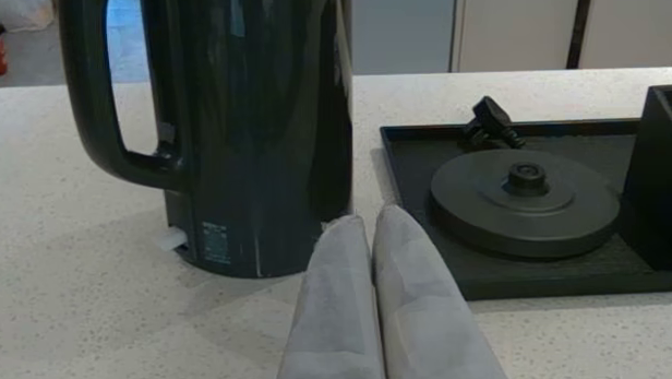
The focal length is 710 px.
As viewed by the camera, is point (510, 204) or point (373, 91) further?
point (373, 91)

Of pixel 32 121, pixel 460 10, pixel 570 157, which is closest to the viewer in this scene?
pixel 570 157

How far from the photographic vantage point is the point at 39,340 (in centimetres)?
42.7

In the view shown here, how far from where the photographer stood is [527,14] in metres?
2.04

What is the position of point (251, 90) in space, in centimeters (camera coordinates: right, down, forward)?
(-5.0, -5.7, 42.6)

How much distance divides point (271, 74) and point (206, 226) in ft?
0.37

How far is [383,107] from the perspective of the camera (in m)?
0.75

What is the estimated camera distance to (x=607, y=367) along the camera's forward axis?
413 millimetres

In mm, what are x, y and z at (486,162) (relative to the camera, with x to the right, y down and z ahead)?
(122, -20, 593)

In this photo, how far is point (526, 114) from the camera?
0.73 m

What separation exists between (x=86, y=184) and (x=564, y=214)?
388mm

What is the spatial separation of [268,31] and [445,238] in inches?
8.17

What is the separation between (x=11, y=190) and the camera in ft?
1.95

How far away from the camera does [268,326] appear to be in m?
0.44

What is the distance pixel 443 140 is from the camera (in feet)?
2.21

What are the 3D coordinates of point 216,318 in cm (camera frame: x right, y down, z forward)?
(-7.7, 8.3, 44.7)

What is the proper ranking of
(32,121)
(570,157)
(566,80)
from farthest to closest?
(566,80), (32,121), (570,157)

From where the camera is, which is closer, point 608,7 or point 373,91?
point 373,91

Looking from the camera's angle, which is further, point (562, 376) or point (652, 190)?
point (652, 190)

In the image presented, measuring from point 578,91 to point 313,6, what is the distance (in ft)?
1.47

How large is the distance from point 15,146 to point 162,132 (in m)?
0.29

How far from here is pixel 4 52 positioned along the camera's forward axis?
3712mm

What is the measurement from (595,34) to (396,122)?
1.55 meters
